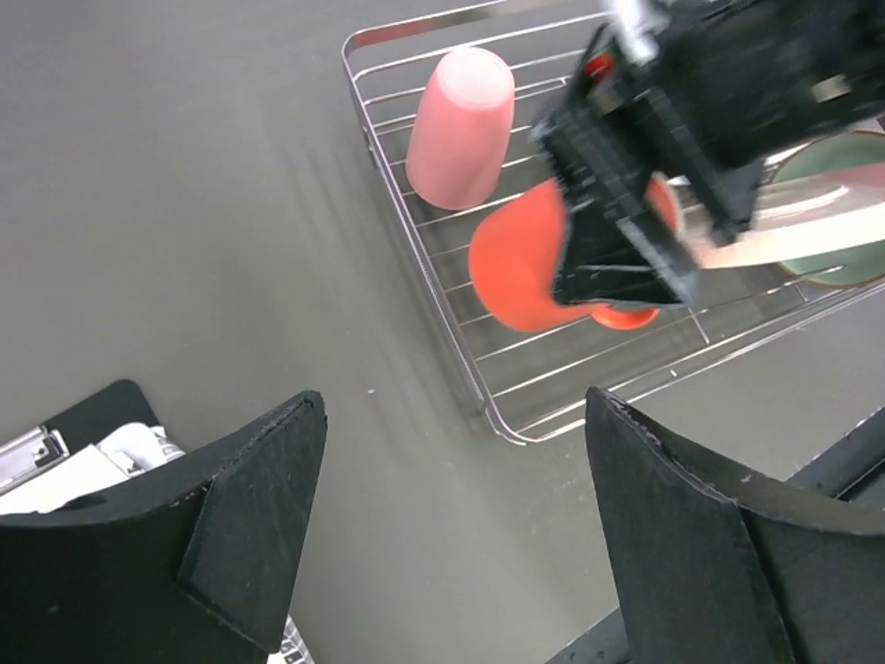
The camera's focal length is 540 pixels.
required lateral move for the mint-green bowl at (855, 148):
Right
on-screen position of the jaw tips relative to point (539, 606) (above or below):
Above
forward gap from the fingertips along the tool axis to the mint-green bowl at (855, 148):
282 mm
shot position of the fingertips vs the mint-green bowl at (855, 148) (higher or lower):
Lower
